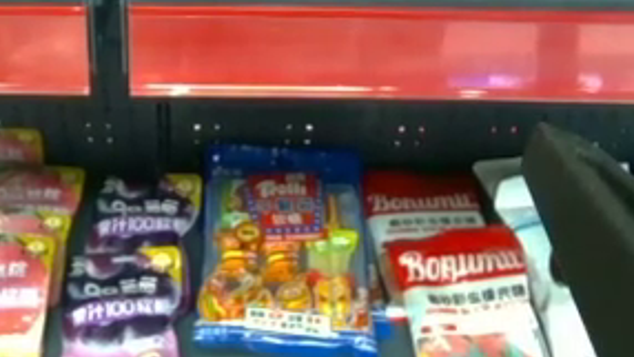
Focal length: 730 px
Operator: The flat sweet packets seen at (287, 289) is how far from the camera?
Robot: about 65.2 cm
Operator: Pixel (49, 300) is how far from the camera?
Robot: about 61.9 cm
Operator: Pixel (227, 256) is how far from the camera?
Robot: about 66.3 cm
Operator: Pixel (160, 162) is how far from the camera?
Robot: about 76.3 cm
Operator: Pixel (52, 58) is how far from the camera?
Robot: about 30.3 cm
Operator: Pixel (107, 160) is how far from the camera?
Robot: about 75.4 cm
